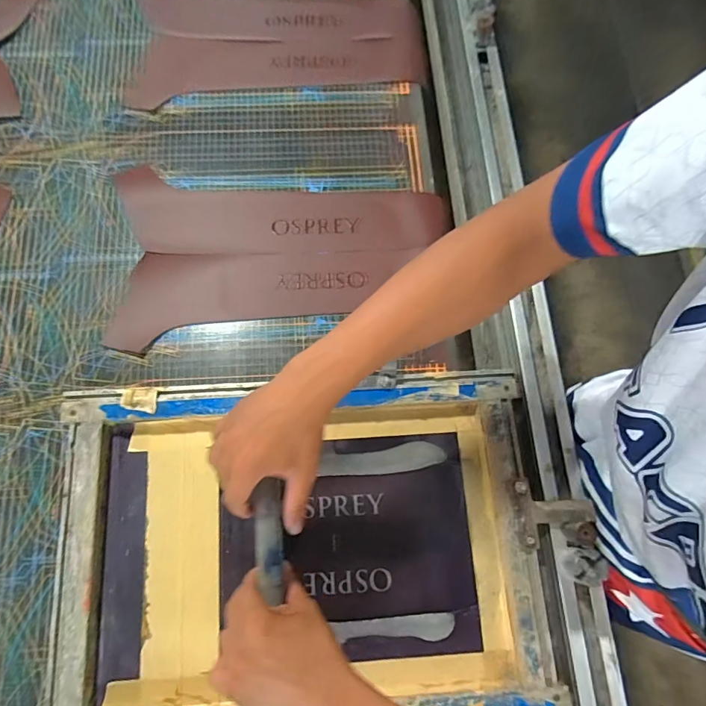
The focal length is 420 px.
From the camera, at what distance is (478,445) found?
535 millimetres

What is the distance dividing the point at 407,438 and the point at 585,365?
3.898 feet

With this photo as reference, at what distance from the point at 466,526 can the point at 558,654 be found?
0.161 m

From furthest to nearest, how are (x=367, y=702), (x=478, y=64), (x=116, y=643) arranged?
(x=478, y=64), (x=116, y=643), (x=367, y=702)

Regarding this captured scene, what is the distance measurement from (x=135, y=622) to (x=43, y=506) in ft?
0.583

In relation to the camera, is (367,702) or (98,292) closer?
(367,702)

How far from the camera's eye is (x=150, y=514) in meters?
0.473

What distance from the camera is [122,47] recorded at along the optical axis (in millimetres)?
685

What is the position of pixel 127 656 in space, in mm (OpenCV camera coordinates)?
(-255, 342, 424)

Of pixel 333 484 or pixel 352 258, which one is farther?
pixel 352 258

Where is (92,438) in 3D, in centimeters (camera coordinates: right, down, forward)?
(-31.3, 10.4, 47.1)

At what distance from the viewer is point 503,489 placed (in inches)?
19.60

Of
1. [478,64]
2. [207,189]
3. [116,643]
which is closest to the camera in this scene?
[116,643]

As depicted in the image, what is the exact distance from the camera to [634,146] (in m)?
0.261

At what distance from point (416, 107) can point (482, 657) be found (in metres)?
0.779

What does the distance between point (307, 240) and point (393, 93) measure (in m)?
0.300

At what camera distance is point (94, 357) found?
0.526 m

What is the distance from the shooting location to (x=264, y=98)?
673 mm

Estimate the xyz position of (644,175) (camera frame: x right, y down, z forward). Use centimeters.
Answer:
(16.2, -9.7, 25.5)

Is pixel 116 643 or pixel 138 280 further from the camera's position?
pixel 138 280

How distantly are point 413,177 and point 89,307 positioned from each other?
50.4 centimetres

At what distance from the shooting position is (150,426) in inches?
19.71

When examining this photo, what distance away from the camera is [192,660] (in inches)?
16.74
